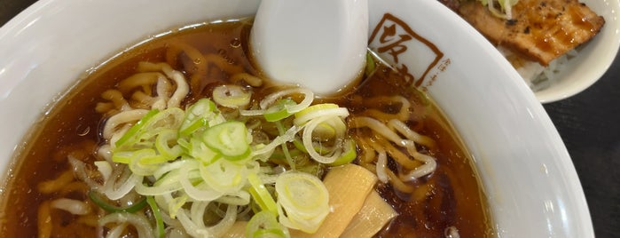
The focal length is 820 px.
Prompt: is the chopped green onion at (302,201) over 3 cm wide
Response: no

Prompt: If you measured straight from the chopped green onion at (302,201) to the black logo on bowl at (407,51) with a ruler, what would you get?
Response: approximately 8 cm

